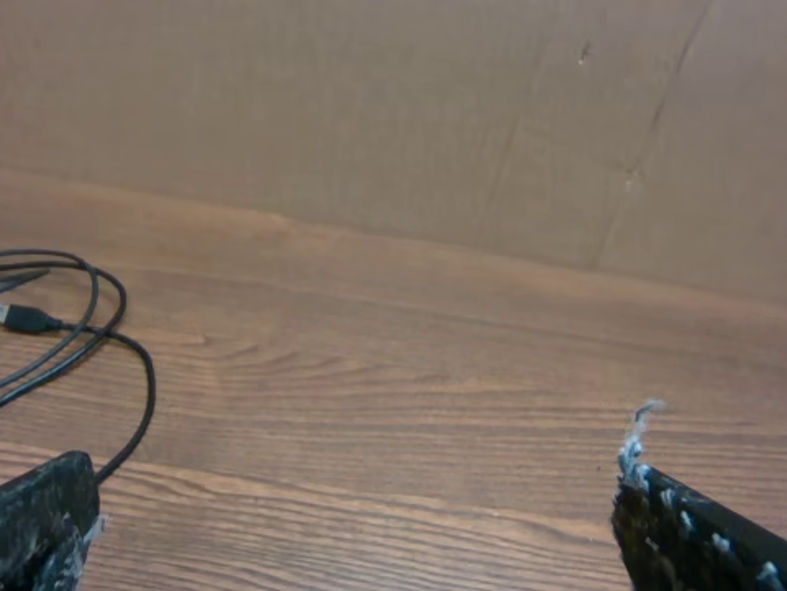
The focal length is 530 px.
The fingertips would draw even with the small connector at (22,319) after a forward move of 10 inches.
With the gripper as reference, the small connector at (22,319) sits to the left.
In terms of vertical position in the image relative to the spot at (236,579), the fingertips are further up.
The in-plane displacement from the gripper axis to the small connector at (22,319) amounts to 9 inches left and 4 inches down.
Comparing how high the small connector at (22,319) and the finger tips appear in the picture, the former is higher.
